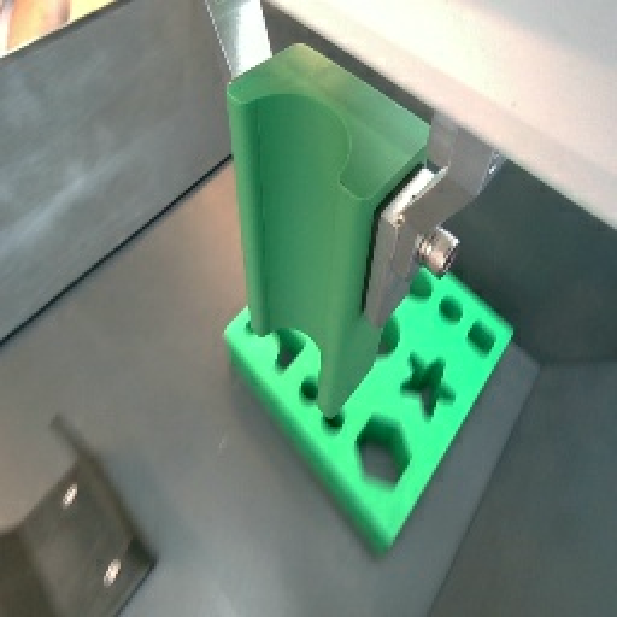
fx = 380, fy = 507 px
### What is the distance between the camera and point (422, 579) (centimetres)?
It's about 35.6 centimeters away.

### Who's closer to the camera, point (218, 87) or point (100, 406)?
point (100, 406)

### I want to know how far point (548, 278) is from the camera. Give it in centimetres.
41.5 centimeters, roughly.

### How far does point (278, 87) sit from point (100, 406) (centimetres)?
Just about 39.4 centimeters.

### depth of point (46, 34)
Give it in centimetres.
About 47.8 centimeters.

